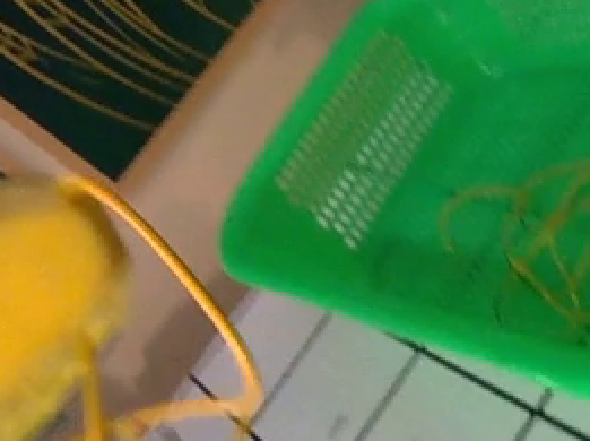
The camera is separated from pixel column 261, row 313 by 65.7cm.
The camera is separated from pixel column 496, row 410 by 44.0cm.
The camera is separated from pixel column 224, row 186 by 74.5cm.
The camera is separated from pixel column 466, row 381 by 46.6cm.
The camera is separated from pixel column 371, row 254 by 58.5cm.
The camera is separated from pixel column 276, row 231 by 55.8cm.
